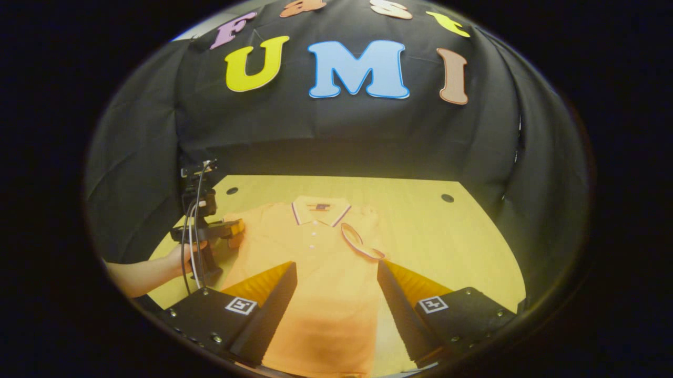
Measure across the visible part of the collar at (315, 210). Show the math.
Real span ≈ 15.3 cm
Endpoints: (293, 210), (346, 212)
Apparent span = sqrt((346 - 293)^2 + (212 - 210)^2) = 53 px
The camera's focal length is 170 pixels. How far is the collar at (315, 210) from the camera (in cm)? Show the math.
Depth = focal length * real span / apparent span = 170 * 15.3 / 53 = 49.1 cm
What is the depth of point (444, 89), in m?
0.411
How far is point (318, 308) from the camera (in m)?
0.236
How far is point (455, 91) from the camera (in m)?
0.401
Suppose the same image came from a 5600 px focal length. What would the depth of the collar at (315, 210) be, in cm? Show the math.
Depth = focal length * real span / apparent span = 5600 * 15.3 / 53 = 1616.6 cm
